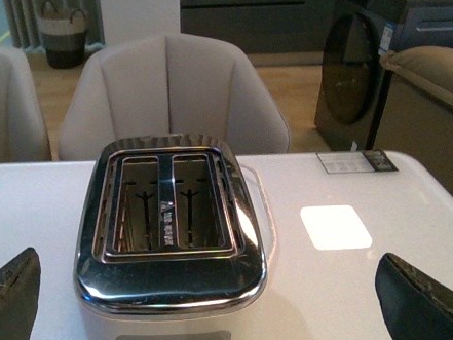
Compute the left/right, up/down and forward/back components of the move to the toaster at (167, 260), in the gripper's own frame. Left 1.3 centimetres, down 14.3 centimetres and forward 16.0 centimetres
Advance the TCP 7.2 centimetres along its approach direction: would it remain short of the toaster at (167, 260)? Yep
